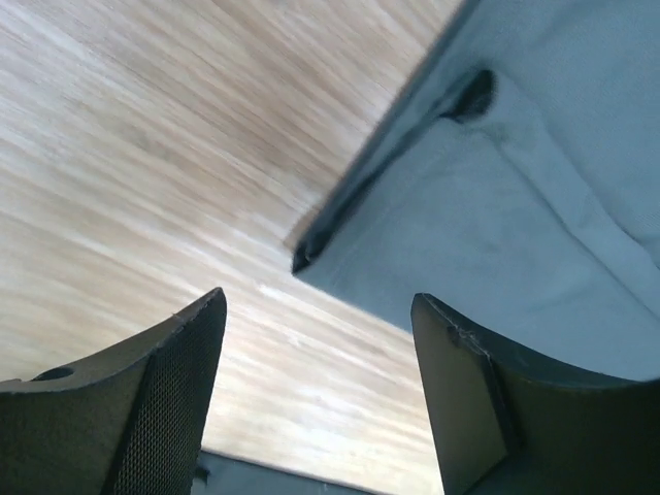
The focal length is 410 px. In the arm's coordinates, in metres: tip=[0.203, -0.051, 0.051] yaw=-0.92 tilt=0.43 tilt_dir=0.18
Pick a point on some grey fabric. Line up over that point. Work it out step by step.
Grey fabric: at (519, 216)
Spot straight below the gripper: (305, 251)
Error right in the picture ≈ 0.106 m
Error up in the picture ≈ 0.009 m
Picture right, in the arm's axes = (cos(yaw), sin(yaw)) = (cos(-0.92), sin(-0.92)) = (0.606, -0.796)
Picture up, in the arm's axes = (-sin(yaw), cos(yaw)) = (0.796, 0.606)
Move = error right × picture right + error up × picture up = 0.106 × (0.606, -0.796) + 0.009 × (0.796, 0.606) = (0.071, -0.079) m
Target = tip + move = (0.203, -0.051) + (0.071, -0.079) = (0.274, -0.130) m
Length of the move = √(0.071² + (-0.079)²) = 0.106 m
Lined up to begin with (within 0.02 m)? 0.106 ≥ 0.02, so no
